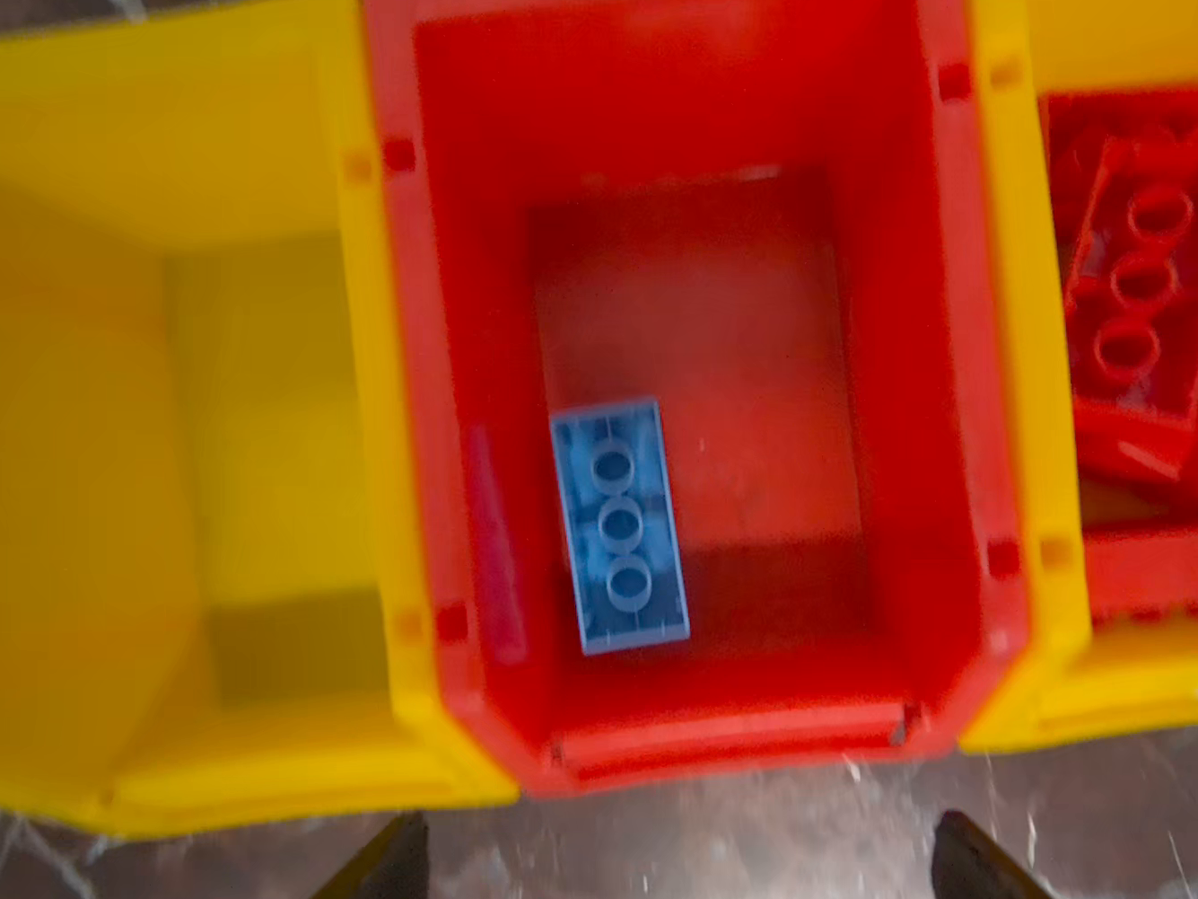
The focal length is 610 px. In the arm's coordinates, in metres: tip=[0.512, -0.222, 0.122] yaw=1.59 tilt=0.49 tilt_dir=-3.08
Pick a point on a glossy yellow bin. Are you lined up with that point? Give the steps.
Glossy yellow bin: pixel (109, 304)
Where the gripper would land: (677, 723)
Gap right in the picture ≈ -0.168 m
Gap up in the picture ≈ 0.110 m
Picture right, in the arm's axes = (cos(yaw), sin(yaw)) = (cos(1.59), sin(1.59)) = (-0.019, 1.000)
Picture up, in the arm's axes = (-sin(yaw), cos(yaw)) = (-1.000, -0.019)
Move = gap right * picture right + gap up * picture up = -0.168 * (-0.019, 1.000) + 0.110 * (-1.000, -0.019) = (-0.107, -0.170) m
Target = tip + move = (0.512, -0.222) + (-0.107, -0.170) = (0.405, -0.392) m
Distance to move = sqrt((-0.107)^2 + (-0.170)^2) = 0.201 m
Lined up (within 0.02 m)? 0.201 >= 0.02, so no
